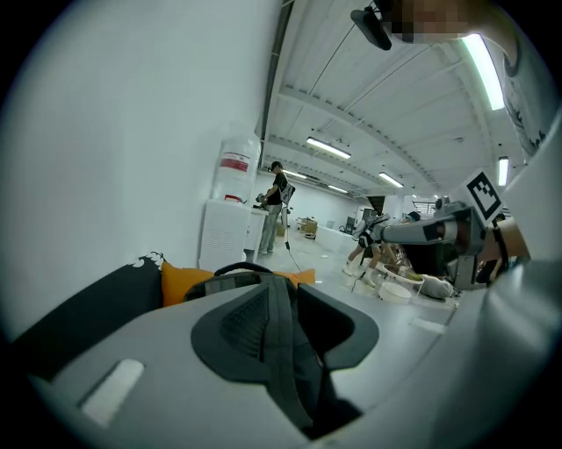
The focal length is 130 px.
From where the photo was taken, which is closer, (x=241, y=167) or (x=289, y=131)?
(x=241, y=167)

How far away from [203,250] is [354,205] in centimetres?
555.0

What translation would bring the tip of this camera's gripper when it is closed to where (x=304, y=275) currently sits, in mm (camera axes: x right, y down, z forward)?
(76, 150, 380)

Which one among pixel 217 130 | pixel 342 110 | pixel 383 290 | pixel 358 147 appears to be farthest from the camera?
pixel 358 147

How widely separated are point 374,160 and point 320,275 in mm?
3414

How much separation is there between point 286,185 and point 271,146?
2.40 meters

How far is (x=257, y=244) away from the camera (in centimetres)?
193.1

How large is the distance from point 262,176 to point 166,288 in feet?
15.17

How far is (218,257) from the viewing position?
815 millimetres

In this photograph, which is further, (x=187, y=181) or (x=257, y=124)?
(x=257, y=124)

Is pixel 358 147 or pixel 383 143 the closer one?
pixel 383 143

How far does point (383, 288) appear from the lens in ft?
4.83

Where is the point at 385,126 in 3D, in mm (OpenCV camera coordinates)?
(1920, -1814, 1788)

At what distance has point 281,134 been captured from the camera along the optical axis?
3.13 meters

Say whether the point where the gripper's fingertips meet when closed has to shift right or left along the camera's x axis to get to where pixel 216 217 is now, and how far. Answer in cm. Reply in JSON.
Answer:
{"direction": "left", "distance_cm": 41.5}

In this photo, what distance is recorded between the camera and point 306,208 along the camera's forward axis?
4.84m

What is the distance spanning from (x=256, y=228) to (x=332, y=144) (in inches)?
114.38

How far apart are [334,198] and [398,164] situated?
250.8 centimetres

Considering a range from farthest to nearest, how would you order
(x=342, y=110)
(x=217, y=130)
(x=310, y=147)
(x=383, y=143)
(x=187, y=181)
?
(x=310, y=147), (x=383, y=143), (x=342, y=110), (x=217, y=130), (x=187, y=181)

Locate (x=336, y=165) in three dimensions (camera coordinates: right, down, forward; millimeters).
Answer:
(1709, -1831, 3827)

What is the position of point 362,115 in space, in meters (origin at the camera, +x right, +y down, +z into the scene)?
(1.417, -1.925, 1.763)

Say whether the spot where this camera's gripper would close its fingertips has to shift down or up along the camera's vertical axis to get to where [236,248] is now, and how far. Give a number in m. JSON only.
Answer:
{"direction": "down", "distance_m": 0.114}

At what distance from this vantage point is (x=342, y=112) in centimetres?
181.5

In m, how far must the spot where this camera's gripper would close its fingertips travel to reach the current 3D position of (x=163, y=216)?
0.52

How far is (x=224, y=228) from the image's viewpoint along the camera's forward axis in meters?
0.80

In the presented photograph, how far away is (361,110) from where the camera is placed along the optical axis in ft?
5.43

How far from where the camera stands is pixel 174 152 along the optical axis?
355 mm
